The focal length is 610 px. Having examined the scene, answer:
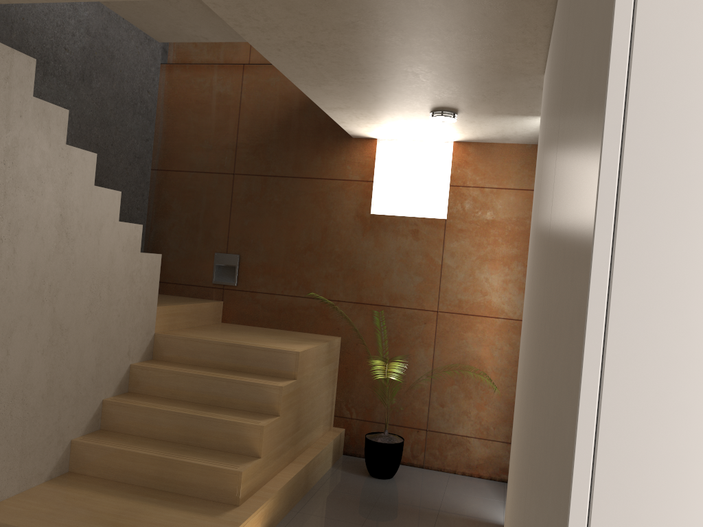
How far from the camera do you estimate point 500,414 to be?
454cm

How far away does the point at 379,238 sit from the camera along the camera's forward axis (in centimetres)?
480

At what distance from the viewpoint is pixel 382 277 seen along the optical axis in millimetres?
4789

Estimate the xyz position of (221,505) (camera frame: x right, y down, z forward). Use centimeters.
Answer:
(-68, 126, 316)

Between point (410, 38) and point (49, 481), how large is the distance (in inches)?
115

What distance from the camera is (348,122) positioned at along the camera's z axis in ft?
14.3

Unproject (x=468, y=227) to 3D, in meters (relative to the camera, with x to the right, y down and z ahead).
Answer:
(0.89, -0.27, 4.63)

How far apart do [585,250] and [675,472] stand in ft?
0.84

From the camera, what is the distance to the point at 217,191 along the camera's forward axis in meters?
5.16

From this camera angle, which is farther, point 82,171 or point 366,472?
point 366,472

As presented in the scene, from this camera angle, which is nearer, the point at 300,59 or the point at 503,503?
the point at 300,59

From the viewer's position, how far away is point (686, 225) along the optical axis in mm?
636

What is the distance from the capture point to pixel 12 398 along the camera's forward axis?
9.80 feet

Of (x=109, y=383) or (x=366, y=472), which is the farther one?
(x=366, y=472)

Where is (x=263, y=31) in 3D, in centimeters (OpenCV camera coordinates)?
(-40, -105, 275)

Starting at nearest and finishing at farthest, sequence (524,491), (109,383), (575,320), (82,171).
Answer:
1. (575,320)
2. (524,491)
3. (82,171)
4. (109,383)

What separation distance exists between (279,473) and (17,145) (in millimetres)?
2317

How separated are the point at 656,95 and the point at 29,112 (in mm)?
3015

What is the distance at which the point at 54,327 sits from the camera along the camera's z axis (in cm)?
323

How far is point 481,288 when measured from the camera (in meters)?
4.60

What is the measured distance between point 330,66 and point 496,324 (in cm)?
236

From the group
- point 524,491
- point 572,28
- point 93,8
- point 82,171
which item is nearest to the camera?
point 572,28

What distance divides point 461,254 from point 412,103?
1.38m
